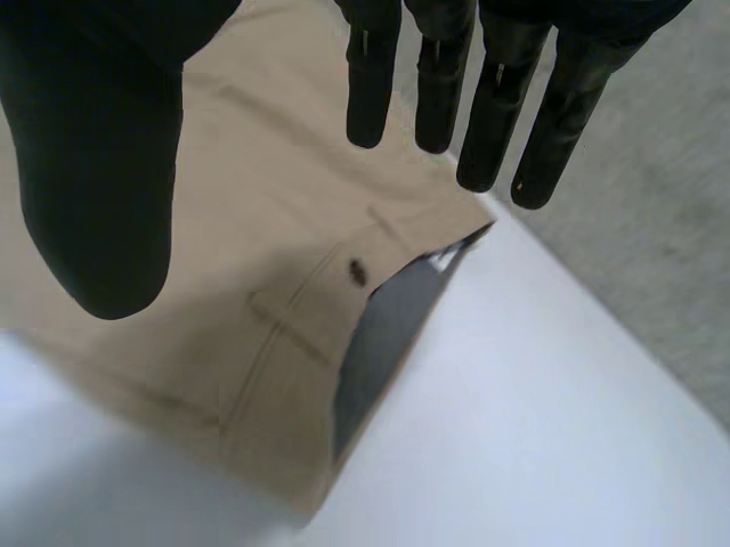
The spot at x=601, y=268 and the spot at x=552, y=389 differ in depth, and the closer of them is the spot at x=552, y=389.
Along the camera's viewing axis, the spot at x=721, y=213 is 519 millimetres out.
Relative to the camera, the spot at x=410, y=55 sits at a depth of 679 millimetres.
The z-distance from the camera to the spot at x=676, y=260 is 554 millimetres.
The estimated distance from the spot at x=583, y=377 to the spot at x=552, y=389 is 73 millimetres.
The extra depth of the spot at x=728, y=434 over the spot at x=583, y=377 is 142 millimetres.
Straight-line distance, the spot at x=410, y=55 to the spot at x=601, y=268: 416 millimetres.
